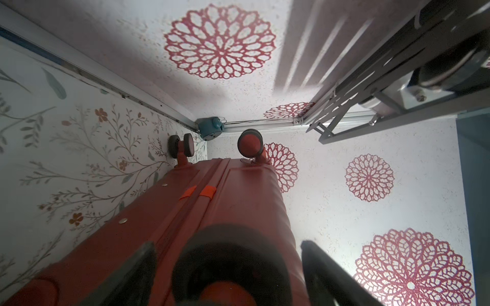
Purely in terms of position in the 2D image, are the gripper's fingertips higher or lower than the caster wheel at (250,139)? lower
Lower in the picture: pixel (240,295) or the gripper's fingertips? pixel (240,295)
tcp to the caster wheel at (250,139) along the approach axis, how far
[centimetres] 29.3 centimeters
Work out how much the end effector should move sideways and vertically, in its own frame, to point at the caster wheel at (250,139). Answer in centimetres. right 4.0 centimeters; down 6.3 centimeters
